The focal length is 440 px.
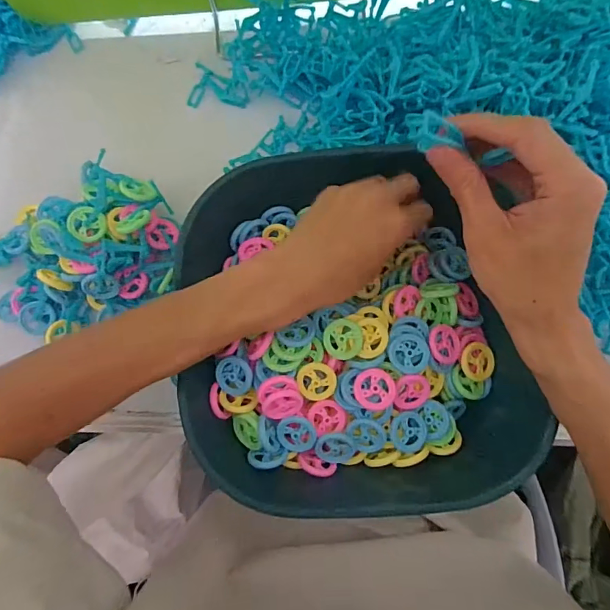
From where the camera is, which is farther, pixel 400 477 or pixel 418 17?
pixel 418 17

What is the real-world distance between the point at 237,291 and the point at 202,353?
0.05m

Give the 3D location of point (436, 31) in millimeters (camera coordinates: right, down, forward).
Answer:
(115, -239, 382)

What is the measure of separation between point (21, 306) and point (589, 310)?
1.609ft

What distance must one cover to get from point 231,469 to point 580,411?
9.18 inches

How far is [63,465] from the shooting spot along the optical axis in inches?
15.39

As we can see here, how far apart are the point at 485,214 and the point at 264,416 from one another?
19.9 centimetres

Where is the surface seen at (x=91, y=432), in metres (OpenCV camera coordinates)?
(-0.197, 0.117, 0.402)

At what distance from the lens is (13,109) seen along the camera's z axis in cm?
44.1

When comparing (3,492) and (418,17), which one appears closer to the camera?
(3,492)

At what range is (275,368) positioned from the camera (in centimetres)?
31.6

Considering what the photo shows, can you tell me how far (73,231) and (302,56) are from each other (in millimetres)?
251

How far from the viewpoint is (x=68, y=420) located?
0.879 ft

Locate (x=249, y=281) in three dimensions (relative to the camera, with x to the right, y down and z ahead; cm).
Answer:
(-3.6, -1.5, 28.5)

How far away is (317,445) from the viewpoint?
1.060ft

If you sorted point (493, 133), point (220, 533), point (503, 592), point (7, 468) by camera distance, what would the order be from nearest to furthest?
1. point (493, 133)
2. point (7, 468)
3. point (503, 592)
4. point (220, 533)

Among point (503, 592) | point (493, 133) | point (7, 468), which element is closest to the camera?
point (493, 133)

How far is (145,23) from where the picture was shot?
0.45 metres

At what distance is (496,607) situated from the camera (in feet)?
1.02

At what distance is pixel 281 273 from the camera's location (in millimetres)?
285

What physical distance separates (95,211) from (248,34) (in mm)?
217

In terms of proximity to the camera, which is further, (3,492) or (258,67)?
(258,67)

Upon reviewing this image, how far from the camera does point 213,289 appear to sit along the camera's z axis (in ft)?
0.94
